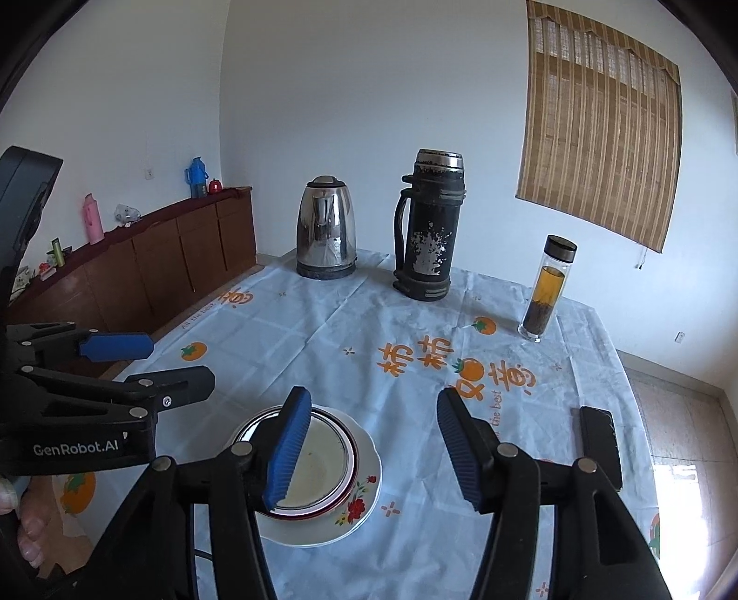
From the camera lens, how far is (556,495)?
58mm

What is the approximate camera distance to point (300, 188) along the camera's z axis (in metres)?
2.153

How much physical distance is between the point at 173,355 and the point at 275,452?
0.499m

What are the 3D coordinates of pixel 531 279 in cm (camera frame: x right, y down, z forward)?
(110.0, -15.6, 172.4)

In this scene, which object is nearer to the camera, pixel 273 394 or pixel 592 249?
pixel 273 394

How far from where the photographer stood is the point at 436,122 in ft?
5.038

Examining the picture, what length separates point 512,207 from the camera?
1.590 m

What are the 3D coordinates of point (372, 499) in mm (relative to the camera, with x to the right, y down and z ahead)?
(3, 194, 230)

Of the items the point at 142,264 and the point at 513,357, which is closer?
the point at 513,357

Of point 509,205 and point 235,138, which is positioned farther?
point 235,138

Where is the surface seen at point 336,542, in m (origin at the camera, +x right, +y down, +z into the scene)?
(-0.035, 0.251, 0.217)

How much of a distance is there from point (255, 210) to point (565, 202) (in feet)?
8.253

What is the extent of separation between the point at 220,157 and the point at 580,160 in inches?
119.00

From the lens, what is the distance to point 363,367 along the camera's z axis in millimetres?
453

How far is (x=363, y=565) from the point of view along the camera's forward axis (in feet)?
0.642

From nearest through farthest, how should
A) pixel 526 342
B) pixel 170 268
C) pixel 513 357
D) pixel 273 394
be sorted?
1. pixel 273 394
2. pixel 513 357
3. pixel 526 342
4. pixel 170 268

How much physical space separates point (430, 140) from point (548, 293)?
59.45 inches

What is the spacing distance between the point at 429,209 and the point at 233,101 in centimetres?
260.7

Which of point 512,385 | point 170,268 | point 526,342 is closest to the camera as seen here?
point 512,385

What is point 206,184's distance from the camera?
216.4cm

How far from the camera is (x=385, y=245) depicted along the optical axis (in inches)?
82.08

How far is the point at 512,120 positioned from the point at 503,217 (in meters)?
0.650

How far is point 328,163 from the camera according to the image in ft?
6.421
